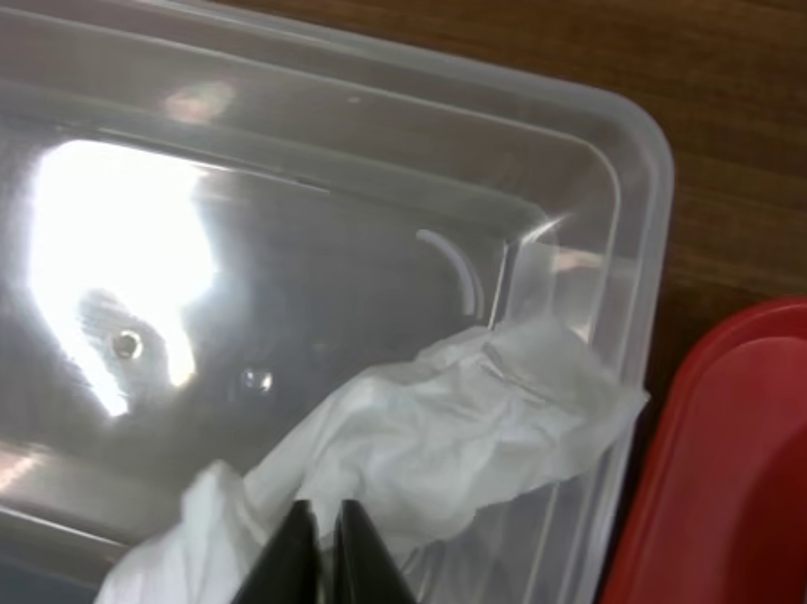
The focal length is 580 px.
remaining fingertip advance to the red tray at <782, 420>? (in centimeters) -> The red tray at <782, 420>: 11.3cm.
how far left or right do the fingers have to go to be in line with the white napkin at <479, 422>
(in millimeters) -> Looks like 28mm to the right.
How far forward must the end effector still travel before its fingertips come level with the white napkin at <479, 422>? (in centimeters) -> I'd say 1.7cm.
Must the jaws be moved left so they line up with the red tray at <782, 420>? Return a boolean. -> False
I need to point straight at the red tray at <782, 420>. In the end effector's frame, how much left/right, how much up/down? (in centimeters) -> Go 17.5cm to the right and 5.8cm down.
